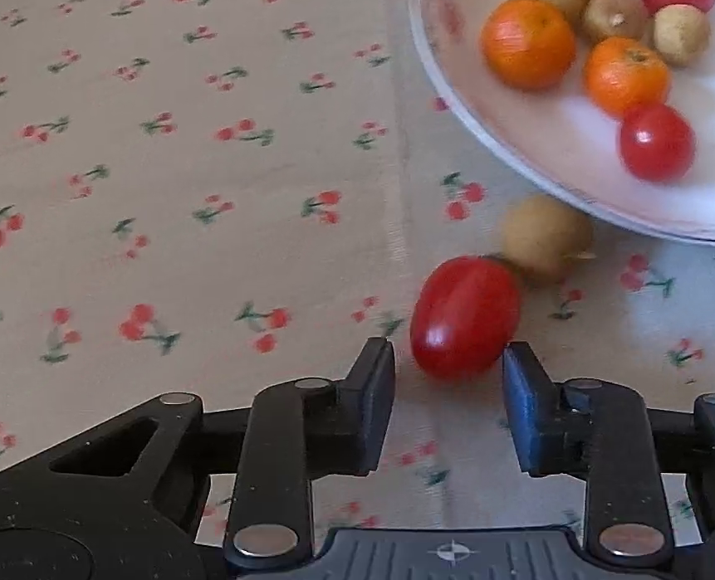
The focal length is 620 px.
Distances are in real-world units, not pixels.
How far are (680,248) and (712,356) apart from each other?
0.040 meters

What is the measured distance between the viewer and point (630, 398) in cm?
9.6

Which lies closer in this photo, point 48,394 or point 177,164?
point 48,394

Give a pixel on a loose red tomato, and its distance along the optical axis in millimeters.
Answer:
(465, 317), 152 millimeters

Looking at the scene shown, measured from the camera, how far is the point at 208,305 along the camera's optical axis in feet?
0.618

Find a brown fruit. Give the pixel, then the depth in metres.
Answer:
(546, 238), 0.175 metres

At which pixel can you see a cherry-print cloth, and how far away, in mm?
(139, 151), 211 mm

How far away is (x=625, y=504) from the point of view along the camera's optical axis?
0.067 metres

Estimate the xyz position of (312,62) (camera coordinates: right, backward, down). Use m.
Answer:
(-0.019, -0.230, -0.087)

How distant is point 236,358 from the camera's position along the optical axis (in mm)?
182

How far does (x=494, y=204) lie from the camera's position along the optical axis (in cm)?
20.4

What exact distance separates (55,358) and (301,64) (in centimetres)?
14.1

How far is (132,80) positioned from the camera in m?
0.225

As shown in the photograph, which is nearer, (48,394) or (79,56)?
(48,394)

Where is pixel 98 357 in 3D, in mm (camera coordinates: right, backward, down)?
(-80, -180, 22)

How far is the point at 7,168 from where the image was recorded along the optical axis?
8.09 inches

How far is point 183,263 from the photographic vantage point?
19.4 centimetres

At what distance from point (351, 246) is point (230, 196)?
4.5cm

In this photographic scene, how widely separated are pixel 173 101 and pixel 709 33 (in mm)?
216

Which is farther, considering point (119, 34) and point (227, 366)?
point (119, 34)
